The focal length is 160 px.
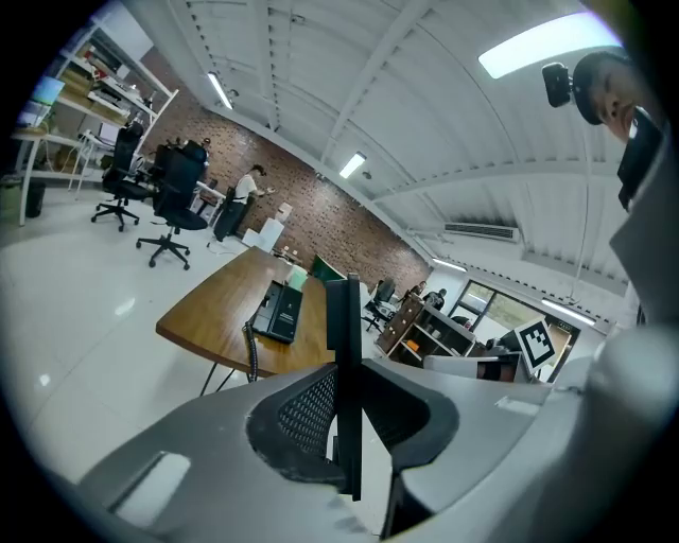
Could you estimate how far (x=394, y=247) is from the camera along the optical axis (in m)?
4.299

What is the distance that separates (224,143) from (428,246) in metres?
5.881

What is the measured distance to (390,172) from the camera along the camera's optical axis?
2.563 meters

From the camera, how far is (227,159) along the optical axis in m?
2.689

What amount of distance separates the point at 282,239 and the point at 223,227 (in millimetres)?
1458

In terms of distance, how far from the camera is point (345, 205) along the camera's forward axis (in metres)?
3.671

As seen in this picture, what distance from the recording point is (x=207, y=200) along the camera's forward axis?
1313 mm

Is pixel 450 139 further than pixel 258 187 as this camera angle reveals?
No

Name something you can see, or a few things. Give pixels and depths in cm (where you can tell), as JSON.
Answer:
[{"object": "handset", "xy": [342, 309]}, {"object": "table", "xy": [218, 309], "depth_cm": 33.3}]

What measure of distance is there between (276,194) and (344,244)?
196.8 centimetres

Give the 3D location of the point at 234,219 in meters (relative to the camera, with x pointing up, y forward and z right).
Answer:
(0.871, 2.228, -1.726)

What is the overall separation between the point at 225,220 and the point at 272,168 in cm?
178.5

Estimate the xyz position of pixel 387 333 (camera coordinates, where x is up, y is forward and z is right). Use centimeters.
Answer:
(-79.7, 198.2, 59.6)

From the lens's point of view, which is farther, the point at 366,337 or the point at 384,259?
the point at 384,259

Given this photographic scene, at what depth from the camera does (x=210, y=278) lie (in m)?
0.412

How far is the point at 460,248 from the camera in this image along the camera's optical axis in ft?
10.625

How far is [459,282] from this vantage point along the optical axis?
13.106 ft

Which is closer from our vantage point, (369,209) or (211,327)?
(211,327)
